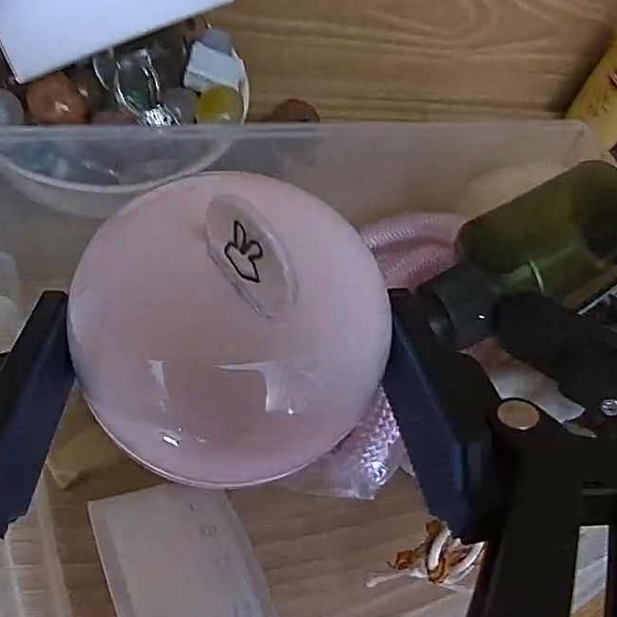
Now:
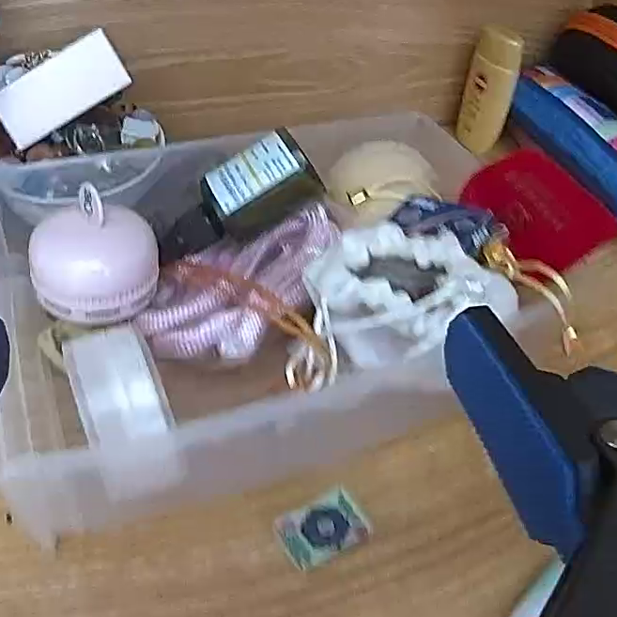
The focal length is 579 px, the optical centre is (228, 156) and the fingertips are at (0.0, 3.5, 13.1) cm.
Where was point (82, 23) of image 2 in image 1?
out of view
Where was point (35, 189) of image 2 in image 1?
[34, 156]
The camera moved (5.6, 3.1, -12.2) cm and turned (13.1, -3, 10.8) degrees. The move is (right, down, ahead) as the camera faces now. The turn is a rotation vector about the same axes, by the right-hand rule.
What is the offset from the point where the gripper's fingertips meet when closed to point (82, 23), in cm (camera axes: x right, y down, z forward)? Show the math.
Match in image 1: out of view, so can't triangulate
Depth by eye ≈ 34.9 cm
Right of the camera ≈ -9.2 cm
Down from the camera ≈ -8.4 cm
From the fingertips = (right, down, depth) − fingertips = (-9.2, -8.4, 34.9) − (0.0, 3.5, 13.1) = (-9.2, -11.9, 21.8) cm
Between the fingers? no
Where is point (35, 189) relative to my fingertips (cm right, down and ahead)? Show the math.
Match in image 1: (34, 156)
Lens distortion: small
Corrected for the turn = (34, 156) rotated by (-13.1, 3, -10.8) degrees = (77, 324)
Shift in y = 324 − 189 = 135 px
Pixels from centre = 324 − 156 = 168 px
Depth = (focal length × move down − pixels from centre × move ahead) / shift = (579 × 3.1 − 168 × (-12.2)) / 135 = (1794.9 − (-2049.6)) / 135 = 3844.5 / 135 = 28.5 cm
Right of the camera ≈ -9.9 cm
Down from the camera ≈ 1.7 cm
From the fingertips = (right, down, depth) − fingertips = (-9.9, 1.7, 28.5) − (0.0, 3.5, 13.1) = (-9.9, -1.8, 15.4) cm
Between the fingers? no
